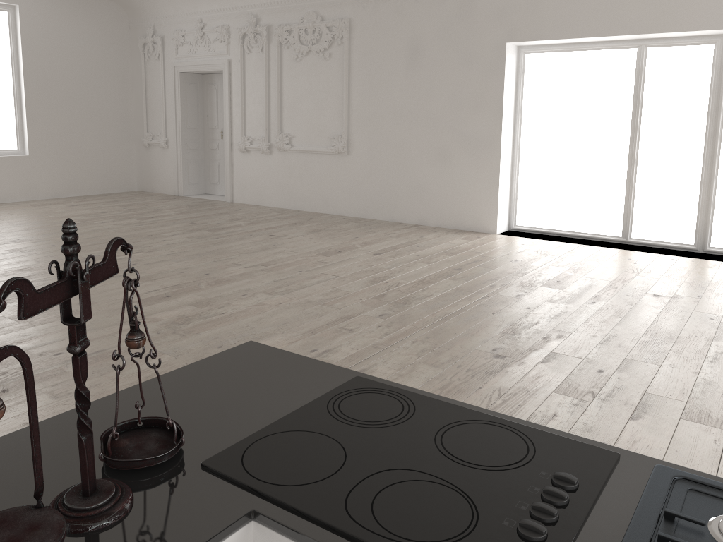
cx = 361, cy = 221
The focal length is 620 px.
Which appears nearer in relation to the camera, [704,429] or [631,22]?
[704,429]

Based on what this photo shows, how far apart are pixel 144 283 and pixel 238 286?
0.89 metres

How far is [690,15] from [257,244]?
5.68 m

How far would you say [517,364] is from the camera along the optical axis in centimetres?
400

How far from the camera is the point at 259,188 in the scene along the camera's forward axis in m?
11.2

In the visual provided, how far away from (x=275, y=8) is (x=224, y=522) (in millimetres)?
10385

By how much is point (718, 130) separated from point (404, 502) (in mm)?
7738

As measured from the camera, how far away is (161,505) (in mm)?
1037

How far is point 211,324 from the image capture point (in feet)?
15.3

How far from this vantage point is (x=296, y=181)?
10.7m

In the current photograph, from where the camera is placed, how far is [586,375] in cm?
385

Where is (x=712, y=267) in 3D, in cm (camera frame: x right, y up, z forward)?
(387, -51, 688)

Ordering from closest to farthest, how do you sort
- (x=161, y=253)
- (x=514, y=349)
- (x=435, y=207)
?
1. (x=514, y=349)
2. (x=161, y=253)
3. (x=435, y=207)

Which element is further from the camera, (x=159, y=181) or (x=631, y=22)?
(x=159, y=181)

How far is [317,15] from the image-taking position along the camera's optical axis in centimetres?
1002

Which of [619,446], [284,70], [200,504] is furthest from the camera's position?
[284,70]

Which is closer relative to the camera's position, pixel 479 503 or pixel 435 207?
pixel 479 503

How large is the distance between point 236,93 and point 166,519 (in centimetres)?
1080

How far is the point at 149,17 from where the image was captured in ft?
40.5

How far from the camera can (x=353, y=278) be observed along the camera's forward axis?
20.1 feet

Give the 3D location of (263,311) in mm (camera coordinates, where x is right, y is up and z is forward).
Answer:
(-793, -729, 5023)

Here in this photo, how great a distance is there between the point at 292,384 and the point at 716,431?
8.68 feet

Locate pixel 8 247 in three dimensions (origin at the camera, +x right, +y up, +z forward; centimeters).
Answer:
(-414, -31, 732)
